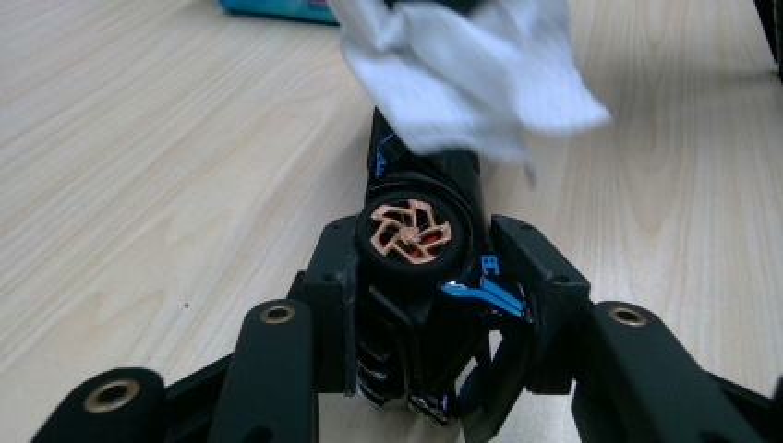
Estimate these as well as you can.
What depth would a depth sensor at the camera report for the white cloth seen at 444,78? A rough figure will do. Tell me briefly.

About 0.11 meters from the camera.

